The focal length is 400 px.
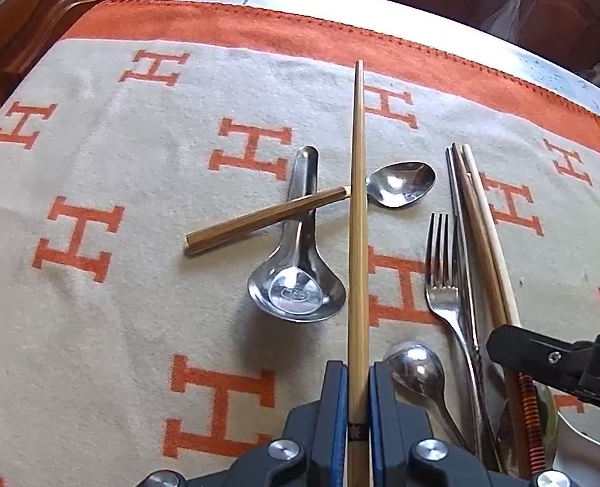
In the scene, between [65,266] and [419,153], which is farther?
[419,153]

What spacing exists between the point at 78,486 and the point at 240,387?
90 mm

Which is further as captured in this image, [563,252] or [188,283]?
[563,252]

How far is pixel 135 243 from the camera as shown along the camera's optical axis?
0.190 metres

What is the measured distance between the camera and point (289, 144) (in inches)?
9.37

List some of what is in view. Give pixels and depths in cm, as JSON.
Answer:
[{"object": "pale bamboo chopstick", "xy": [357, 221], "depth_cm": 15.6}, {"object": "smaller spoon", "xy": [402, 184], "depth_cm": 23.0}, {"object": "orange-and-cream blanket", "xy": [67, 169], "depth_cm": 20.7}, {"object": "short brown chopstick", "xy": [267, 221], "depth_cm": 19.8}, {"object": "fork", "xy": [447, 279], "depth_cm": 20.3}, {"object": "flat-bottomed metal soup spoon", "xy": [296, 285], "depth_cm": 16.8}]

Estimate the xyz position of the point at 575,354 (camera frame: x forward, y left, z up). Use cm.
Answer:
(11.7, -10.1, -4.1)

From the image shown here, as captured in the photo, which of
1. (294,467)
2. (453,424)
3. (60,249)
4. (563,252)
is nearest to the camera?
(294,467)

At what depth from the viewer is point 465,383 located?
17.3 cm

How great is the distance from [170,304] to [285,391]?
0.066 meters

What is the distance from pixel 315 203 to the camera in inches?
8.02

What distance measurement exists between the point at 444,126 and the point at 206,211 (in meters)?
0.184

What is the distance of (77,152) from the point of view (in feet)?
0.704

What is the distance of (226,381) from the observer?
162 millimetres

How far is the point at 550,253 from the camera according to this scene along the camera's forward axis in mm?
226

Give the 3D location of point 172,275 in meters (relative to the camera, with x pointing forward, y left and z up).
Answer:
(0.184, 0.062, -0.015)

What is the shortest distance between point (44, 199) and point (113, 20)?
0.208 meters

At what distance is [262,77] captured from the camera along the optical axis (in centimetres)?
27.0
